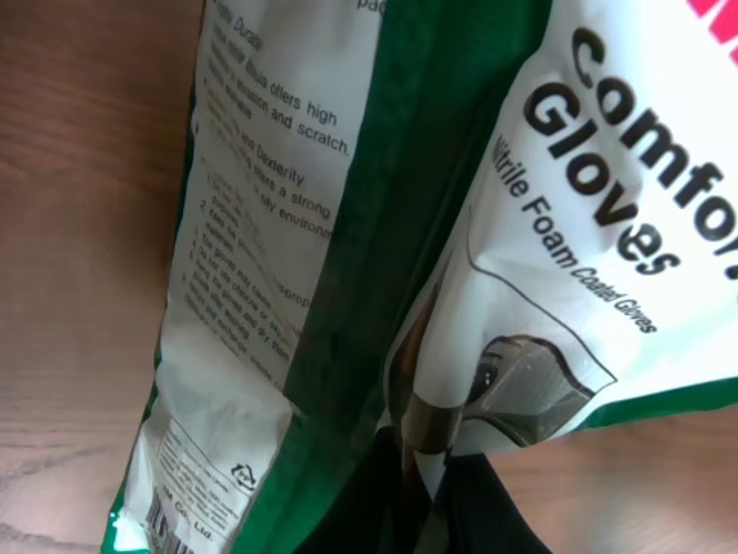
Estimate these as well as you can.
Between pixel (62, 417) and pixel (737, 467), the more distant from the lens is pixel (737, 467).
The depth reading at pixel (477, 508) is 6.3 centimetres.
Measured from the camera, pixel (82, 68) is 37.8 centimetres away.
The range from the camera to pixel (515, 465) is 51.9 centimetres.
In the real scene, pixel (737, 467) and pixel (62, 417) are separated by 85.0 centimetres, point to point.
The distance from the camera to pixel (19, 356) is 35.1 centimetres.
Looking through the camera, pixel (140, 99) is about 39.3 centimetres away.
